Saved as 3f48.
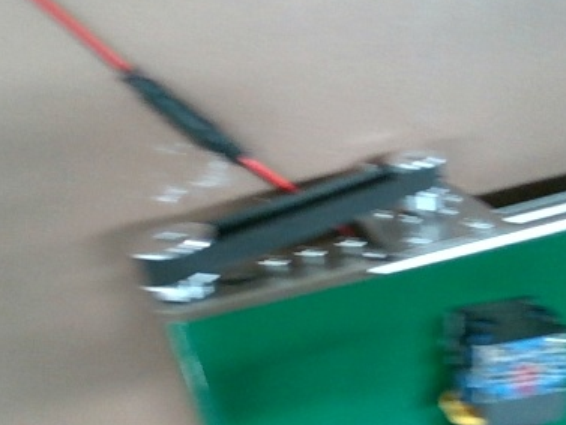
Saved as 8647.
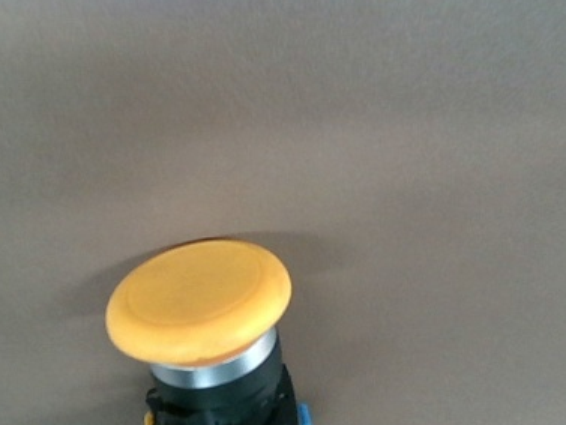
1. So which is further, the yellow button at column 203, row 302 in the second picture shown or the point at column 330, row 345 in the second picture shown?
the point at column 330, row 345 in the second picture shown
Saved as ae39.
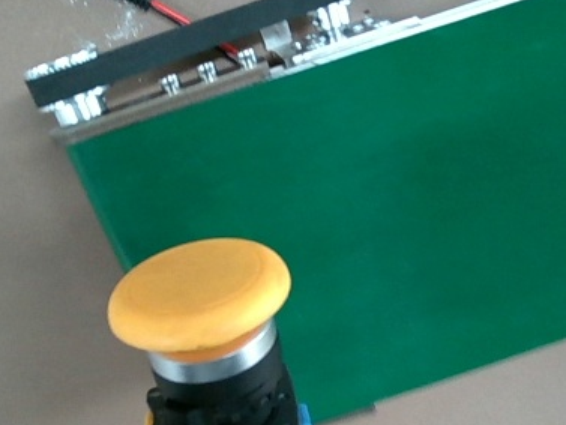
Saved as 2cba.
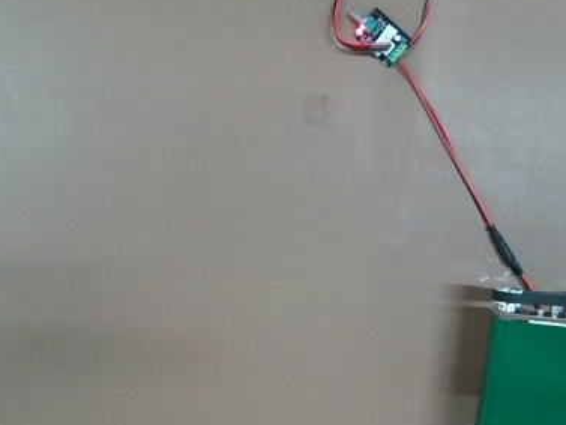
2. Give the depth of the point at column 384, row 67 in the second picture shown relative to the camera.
Close to 13.0 cm.
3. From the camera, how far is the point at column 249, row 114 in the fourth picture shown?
It's about 58.4 cm away.
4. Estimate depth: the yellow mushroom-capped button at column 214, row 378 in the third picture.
It's about 12.1 cm away.
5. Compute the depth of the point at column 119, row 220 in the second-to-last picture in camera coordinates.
Depth: 21.8 cm.
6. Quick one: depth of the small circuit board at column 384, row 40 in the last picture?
Approximately 57.7 cm.
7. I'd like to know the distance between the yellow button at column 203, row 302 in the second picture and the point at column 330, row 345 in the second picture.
Just about 5.1 cm.
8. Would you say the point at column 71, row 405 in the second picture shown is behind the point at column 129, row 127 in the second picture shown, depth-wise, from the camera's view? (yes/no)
Yes.
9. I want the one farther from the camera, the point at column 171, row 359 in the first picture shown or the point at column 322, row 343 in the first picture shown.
I'd go with the point at column 171, row 359 in the first picture shown.
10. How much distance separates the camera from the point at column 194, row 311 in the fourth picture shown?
Looks like 59.1 cm.
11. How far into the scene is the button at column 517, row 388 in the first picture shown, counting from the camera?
It's 21.7 cm away.
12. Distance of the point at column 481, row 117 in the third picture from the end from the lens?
I'd estimate 14.0 cm.
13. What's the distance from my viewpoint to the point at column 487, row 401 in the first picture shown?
Close to 21.7 cm.
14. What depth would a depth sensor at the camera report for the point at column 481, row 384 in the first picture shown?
Roughly 21.4 cm from the viewpoint.
